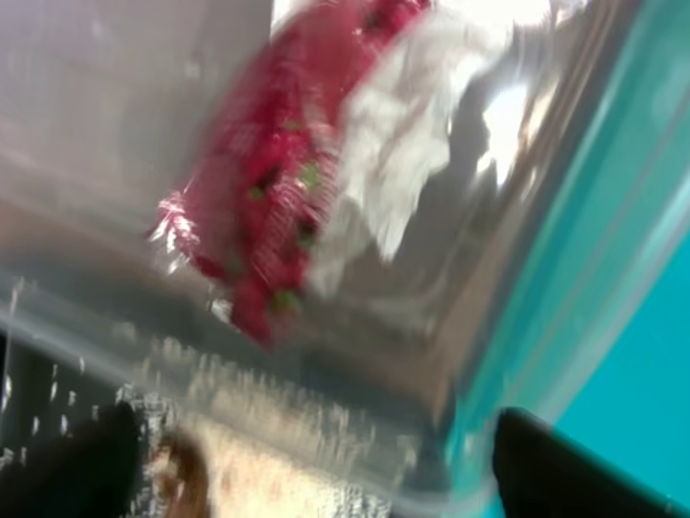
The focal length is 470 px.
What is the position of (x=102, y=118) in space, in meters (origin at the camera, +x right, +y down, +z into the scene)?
(-0.121, -0.070, 0.225)

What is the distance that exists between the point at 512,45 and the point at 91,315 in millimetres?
250

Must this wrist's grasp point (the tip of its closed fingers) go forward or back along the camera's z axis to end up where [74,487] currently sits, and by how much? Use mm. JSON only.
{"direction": "back", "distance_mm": 26}

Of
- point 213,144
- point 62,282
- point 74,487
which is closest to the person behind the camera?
point 74,487

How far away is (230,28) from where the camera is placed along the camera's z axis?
0.206 metres

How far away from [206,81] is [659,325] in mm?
232

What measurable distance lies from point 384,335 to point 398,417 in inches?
1.78

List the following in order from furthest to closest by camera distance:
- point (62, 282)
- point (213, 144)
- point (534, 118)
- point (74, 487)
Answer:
point (62, 282) → point (213, 144) → point (534, 118) → point (74, 487)

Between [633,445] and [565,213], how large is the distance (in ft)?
0.385

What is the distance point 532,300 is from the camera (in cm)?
21.6

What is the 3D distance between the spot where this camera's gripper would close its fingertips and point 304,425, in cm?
16.6

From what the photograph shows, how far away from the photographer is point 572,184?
0.663ft

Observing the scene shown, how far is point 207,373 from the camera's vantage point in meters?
0.252

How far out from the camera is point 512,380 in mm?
227

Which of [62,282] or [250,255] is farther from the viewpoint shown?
[62,282]

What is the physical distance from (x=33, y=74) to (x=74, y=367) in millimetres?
163

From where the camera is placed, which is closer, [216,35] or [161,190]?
[216,35]

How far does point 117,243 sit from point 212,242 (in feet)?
0.197

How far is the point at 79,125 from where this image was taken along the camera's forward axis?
0.748ft

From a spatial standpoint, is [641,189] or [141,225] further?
[141,225]

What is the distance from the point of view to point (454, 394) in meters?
0.232

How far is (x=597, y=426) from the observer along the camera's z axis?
0.227 meters

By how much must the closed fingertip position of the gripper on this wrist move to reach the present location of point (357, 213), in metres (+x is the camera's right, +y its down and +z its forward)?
(0.012, -0.055, 0.124)

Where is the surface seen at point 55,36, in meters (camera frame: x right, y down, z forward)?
(-0.141, -0.108, 0.218)

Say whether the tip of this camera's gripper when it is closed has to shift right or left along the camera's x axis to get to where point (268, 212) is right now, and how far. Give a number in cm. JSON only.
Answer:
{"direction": "left", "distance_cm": 2.8}

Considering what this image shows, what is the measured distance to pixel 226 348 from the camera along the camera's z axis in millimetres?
247

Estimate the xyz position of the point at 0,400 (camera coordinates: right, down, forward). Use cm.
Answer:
(-21.9, 9.0, 28.2)
